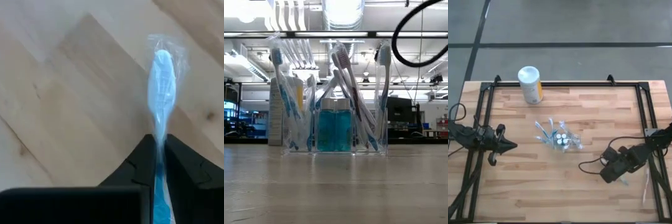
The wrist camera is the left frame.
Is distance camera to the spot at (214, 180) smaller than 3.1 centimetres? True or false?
false
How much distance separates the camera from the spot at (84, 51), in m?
Looks like 0.122 metres.
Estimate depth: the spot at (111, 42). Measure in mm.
Close to 117 millimetres.
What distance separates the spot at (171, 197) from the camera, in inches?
That's 3.4 inches.
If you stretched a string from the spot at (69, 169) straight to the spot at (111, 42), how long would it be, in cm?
The distance is about 8.1 centimetres.
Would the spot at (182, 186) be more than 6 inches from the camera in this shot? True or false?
false
